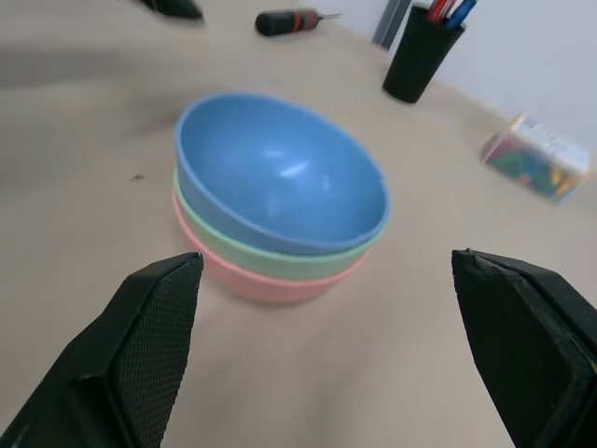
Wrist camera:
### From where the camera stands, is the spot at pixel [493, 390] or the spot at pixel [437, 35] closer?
The spot at pixel [493, 390]

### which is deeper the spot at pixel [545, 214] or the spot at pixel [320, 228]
The spot at pixel [545, 214]

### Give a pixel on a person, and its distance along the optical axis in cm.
No person visible

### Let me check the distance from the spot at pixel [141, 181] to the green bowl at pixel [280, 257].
Around 15 cm

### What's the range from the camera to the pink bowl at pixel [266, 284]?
Around 20 cm

